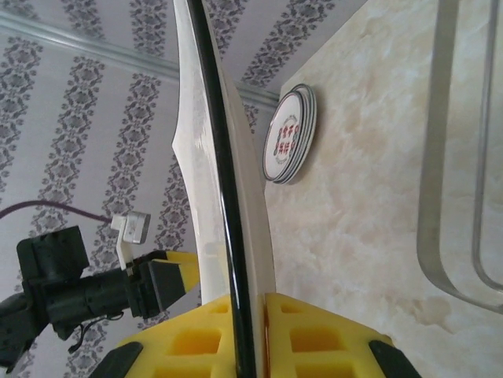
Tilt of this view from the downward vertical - 74°
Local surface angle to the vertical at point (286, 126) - 88°
